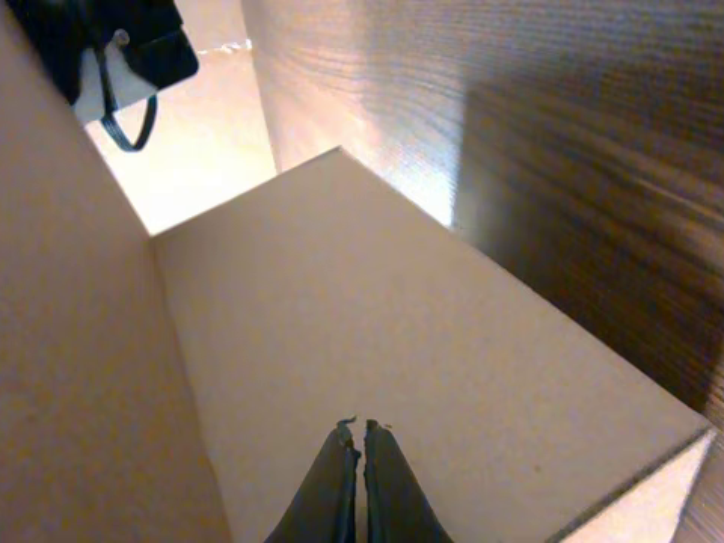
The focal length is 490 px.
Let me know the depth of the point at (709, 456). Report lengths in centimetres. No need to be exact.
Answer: 13
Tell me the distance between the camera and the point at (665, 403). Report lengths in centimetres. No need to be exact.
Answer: 11
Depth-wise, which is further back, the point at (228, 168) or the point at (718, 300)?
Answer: point at (228, 168)
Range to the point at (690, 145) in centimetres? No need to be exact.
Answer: 11
